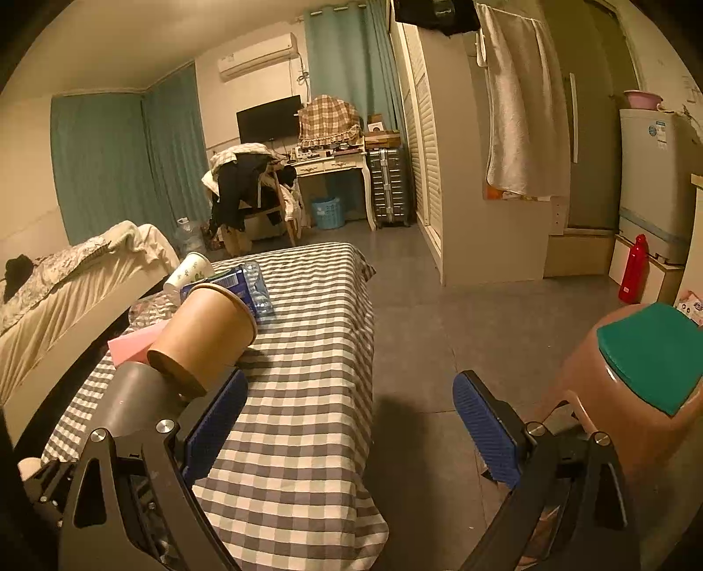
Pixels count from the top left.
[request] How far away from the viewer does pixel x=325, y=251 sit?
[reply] Approximately 0.515 m.
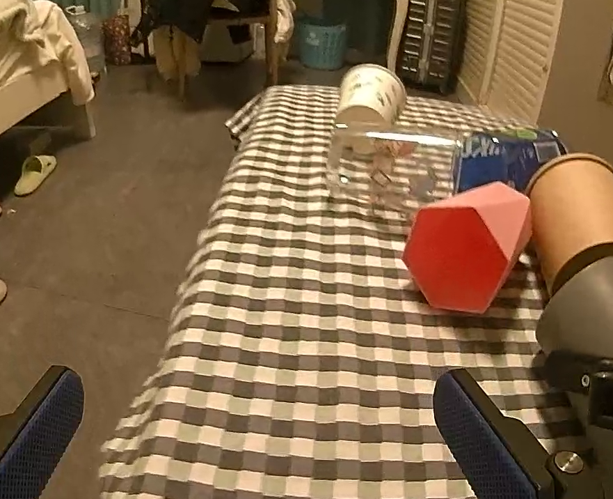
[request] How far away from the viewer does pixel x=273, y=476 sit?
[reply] Approximately 0.163 m.
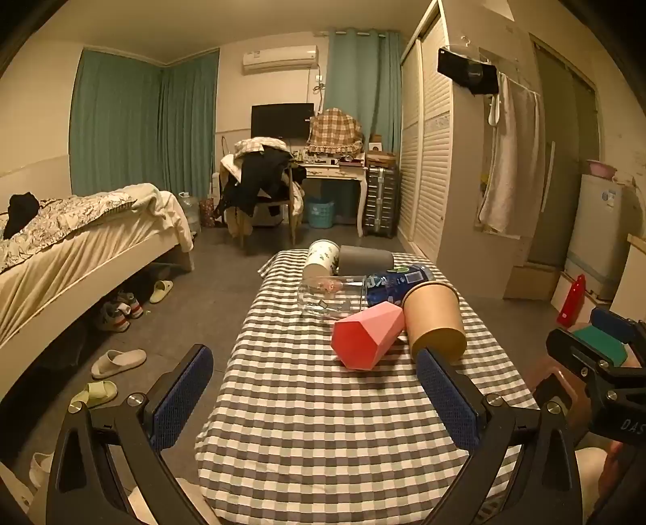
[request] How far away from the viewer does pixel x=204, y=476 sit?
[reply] Approximately 0.152 m.
